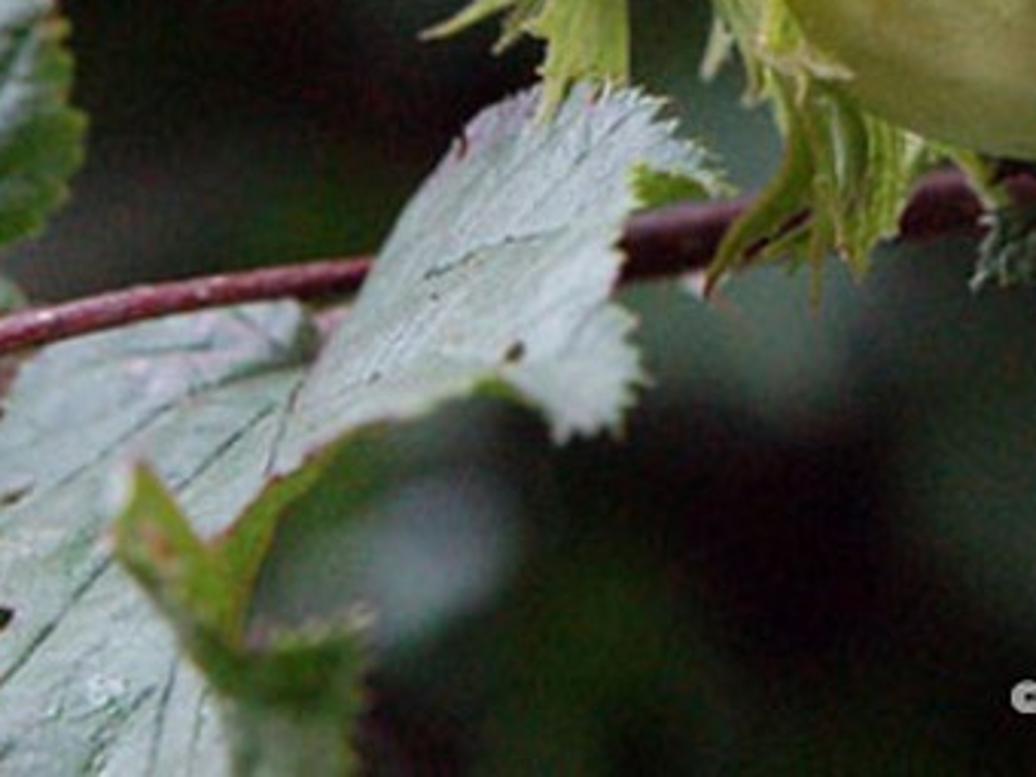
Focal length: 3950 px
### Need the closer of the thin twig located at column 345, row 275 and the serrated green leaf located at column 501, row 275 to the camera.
The serrated green leaf.

